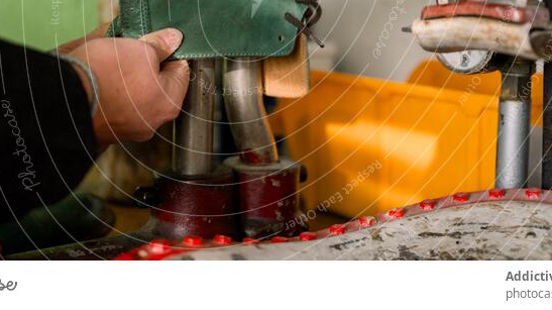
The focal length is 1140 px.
1. Checking: how far is the yellow plastic tray at pixel x=394, y=137 from my camera right now? Round it.
About 120 cm
